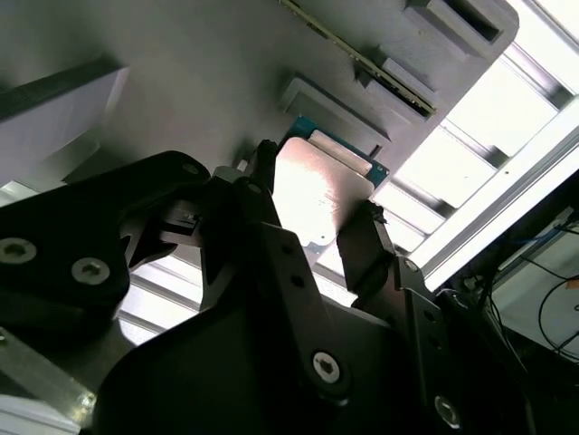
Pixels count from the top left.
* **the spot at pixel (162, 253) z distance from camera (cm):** 10.3
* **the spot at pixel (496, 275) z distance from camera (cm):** 113.8
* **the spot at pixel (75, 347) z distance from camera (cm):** 6.0
